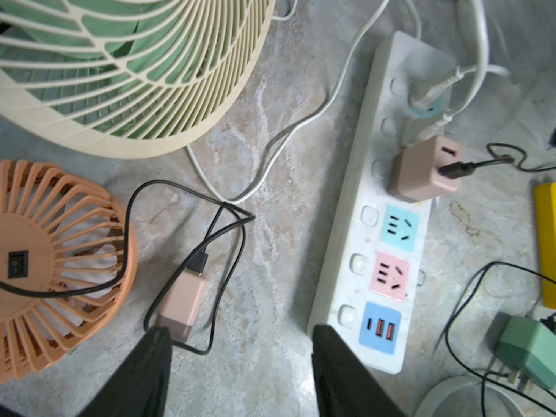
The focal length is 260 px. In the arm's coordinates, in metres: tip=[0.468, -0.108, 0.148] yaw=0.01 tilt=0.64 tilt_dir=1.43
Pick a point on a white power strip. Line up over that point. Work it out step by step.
White power strip: pixel (368, 281)
Spot straight below the gripper: (224, 280)
Offset right in the picture ≈ 0.120 m
Offset up in the picture ≈ 0.000 m
Picture right, in the arm's axes = (cos(yaw), sin(yaw)) = (cos(0.01), sin(0.01)) = (1.000, 0.010)
Picture up, in the arm's axes = (-sin(yaw), cos(yaw)) = (-0.010, 1.000)
Move = offset right * picture right + offset up * picture up = 0.120 * (1.000, 0.010) + 0.000 * (-0.010, 1.000) = (0.120, 0.001) m
Target = tip + move = (0.468, -0.108) + (0.120, 0.001) = (0.588, -0.107) m
Distance to move = sqrt(0.120^2 + 0.001^2) = 0.120 m
Lined up to begin with (within 0.02 m)? 0.120 >= 0.02, so no
